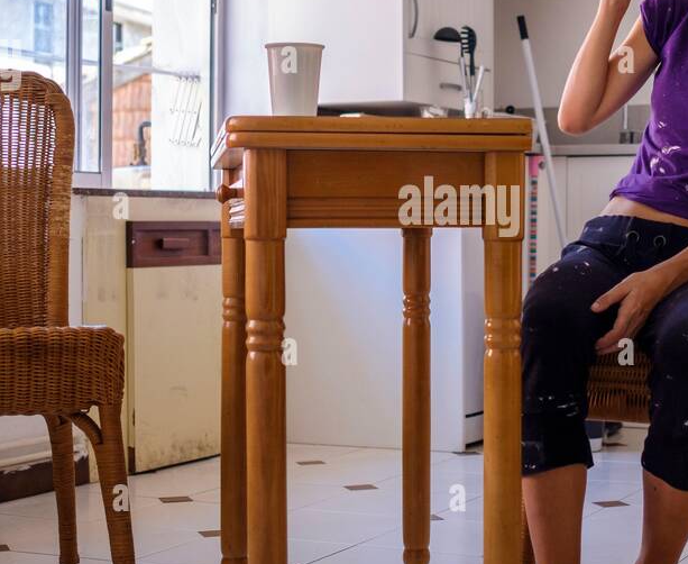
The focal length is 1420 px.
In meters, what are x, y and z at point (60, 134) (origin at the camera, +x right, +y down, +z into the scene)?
(-0.53, -0.28, 2.68)

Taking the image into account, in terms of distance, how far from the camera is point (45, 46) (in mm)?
3937

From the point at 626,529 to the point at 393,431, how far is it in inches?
55.2

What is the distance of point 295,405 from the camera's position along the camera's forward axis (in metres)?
4.61

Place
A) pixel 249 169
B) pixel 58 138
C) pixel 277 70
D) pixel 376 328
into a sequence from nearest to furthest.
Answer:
pixel 249 169, pixel 277 70, pixel 58 138, pixel 376 328

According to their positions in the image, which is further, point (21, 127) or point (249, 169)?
point (21, 127)

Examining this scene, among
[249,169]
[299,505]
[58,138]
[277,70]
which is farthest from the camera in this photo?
[299,505]

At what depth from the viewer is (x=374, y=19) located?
171 inches

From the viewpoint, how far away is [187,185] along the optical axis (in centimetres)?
455

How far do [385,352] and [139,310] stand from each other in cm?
84

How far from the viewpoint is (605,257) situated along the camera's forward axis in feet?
7.07

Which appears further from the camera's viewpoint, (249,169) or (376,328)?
(376,328)

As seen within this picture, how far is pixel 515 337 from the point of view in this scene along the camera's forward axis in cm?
191

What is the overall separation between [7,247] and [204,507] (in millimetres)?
997

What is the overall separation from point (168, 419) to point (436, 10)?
1546 millimetres

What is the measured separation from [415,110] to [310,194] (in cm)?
251

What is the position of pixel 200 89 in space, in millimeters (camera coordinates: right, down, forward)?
(-461, -621, 4610)

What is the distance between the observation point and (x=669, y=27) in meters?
2.29

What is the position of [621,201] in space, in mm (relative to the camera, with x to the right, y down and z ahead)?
(443, -128, 2235)

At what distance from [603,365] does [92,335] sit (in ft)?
2.82

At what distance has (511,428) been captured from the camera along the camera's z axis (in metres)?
1.91

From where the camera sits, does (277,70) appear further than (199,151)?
No

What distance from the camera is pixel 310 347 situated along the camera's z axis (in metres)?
4.54
